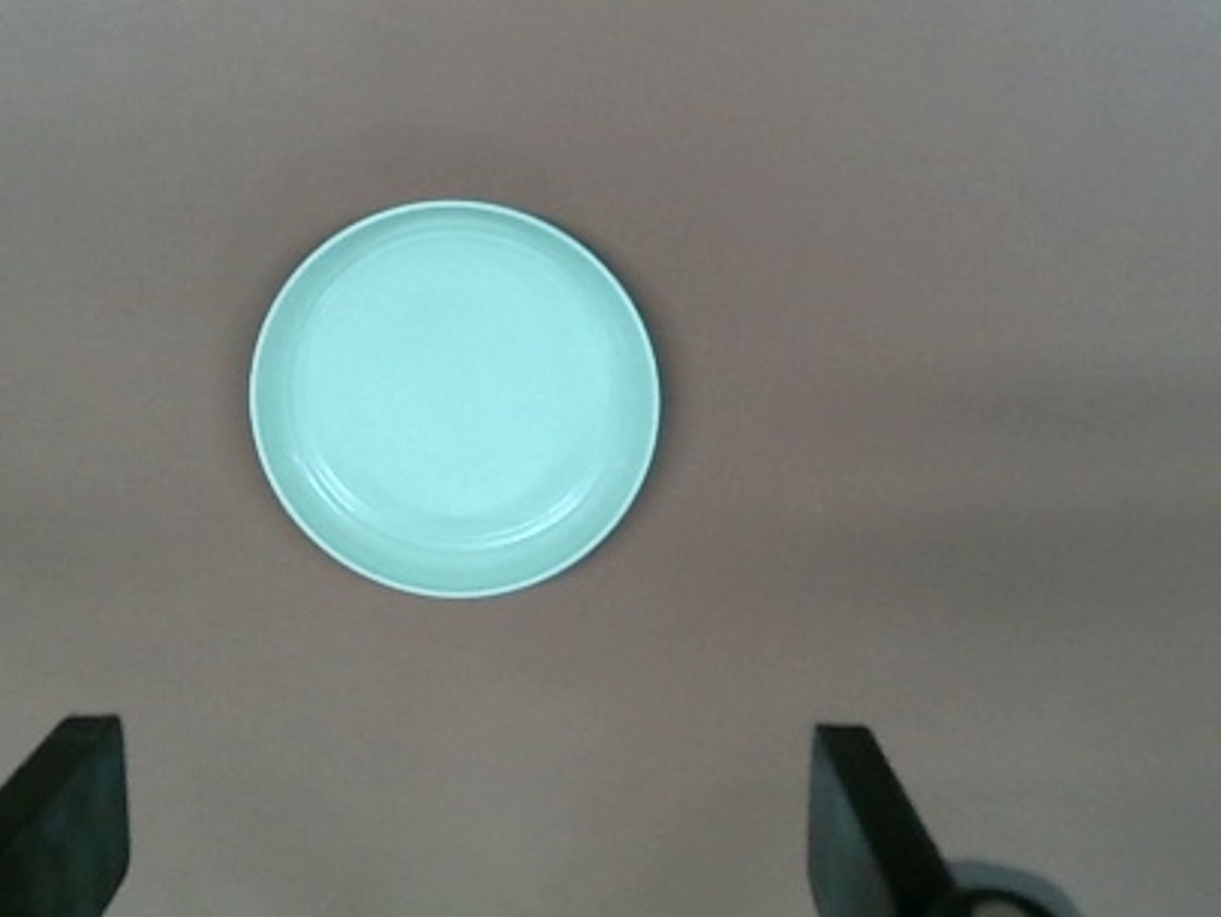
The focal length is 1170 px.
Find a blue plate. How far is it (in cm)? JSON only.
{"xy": [458, 389], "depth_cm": 58.2}
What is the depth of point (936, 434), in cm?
58.9
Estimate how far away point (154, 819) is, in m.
0.643
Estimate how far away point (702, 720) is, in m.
0.622
